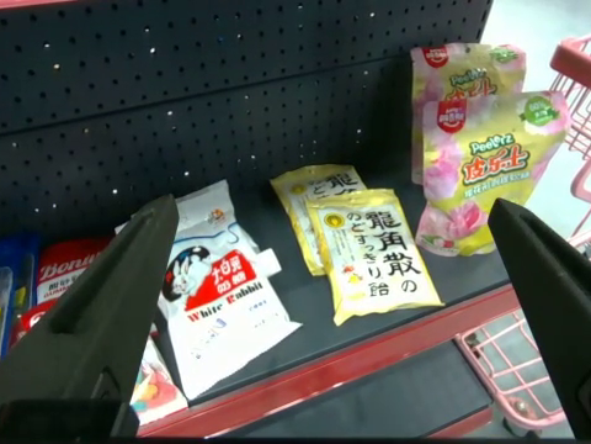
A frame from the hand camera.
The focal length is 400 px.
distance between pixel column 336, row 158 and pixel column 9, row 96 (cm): 42.1
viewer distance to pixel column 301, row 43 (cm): 49.6
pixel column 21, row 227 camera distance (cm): 52.5
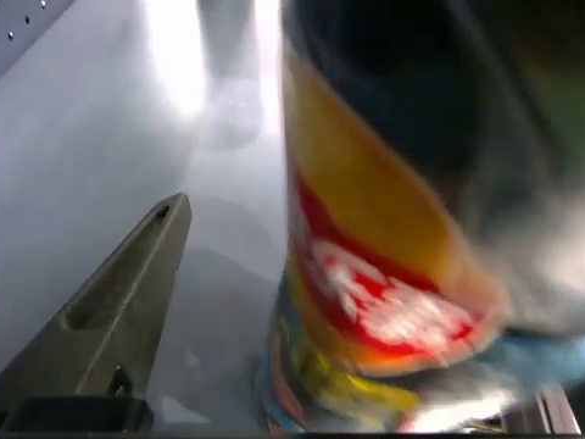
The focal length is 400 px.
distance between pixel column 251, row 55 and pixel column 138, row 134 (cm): 13.0
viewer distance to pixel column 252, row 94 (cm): 31.9
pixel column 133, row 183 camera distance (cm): 25.7
